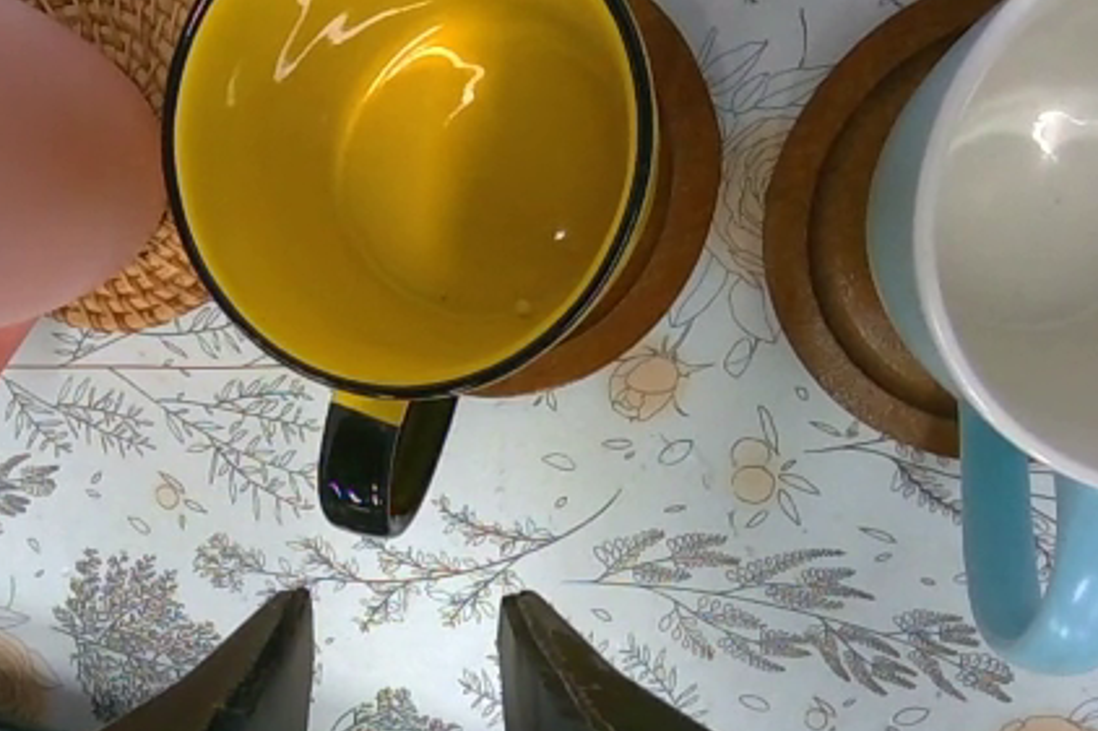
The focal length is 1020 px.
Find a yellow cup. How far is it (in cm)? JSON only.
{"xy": [415, 123], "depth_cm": 25.4}
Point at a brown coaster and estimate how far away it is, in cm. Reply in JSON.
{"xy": [844, 240], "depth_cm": 23.4}
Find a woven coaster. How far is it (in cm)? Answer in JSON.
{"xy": [102, 6], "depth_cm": 27.5}
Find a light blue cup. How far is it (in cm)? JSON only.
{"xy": [1091, 188], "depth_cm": 21.7}
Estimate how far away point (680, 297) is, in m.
0.258
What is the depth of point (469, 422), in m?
0.280
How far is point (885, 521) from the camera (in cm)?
25.7
